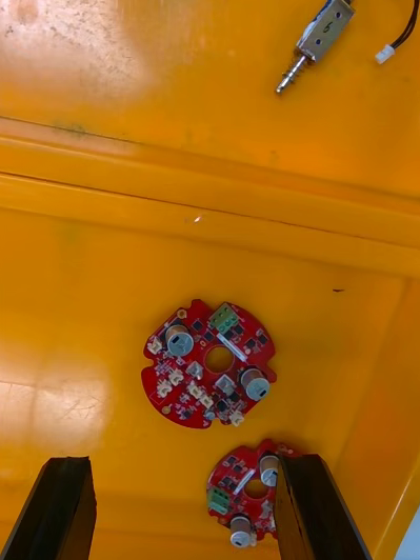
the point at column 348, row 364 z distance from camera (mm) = 303
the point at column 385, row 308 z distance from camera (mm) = 290
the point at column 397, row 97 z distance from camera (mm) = 242
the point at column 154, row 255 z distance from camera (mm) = 260
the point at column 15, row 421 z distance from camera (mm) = 292
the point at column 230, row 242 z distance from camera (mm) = 195
